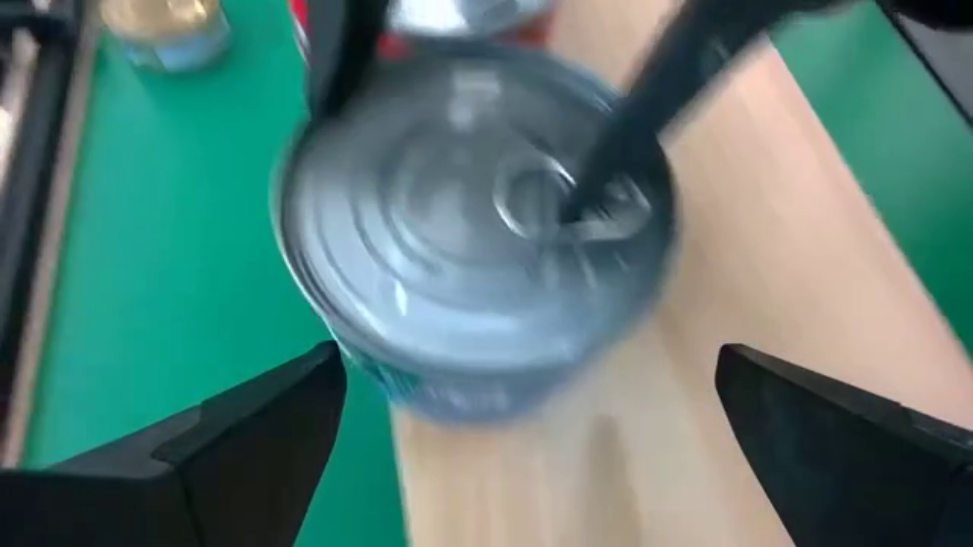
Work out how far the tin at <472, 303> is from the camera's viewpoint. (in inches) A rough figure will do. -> Around 4 inches.
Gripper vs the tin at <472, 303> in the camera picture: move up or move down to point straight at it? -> Up, in its own frame.
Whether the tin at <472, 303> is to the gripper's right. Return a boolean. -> False
